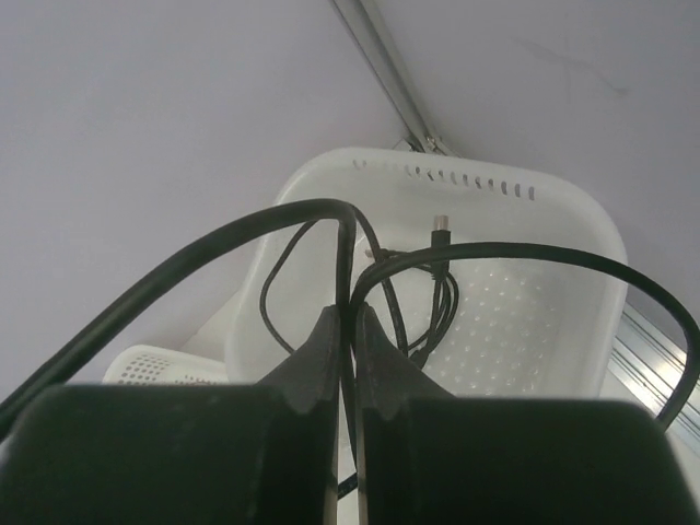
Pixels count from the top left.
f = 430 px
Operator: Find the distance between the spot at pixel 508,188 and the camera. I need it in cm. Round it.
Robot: It's 37cm away.
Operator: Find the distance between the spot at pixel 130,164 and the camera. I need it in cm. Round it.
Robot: It's 41cm away.
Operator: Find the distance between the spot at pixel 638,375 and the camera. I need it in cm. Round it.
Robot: It's 41cm away.
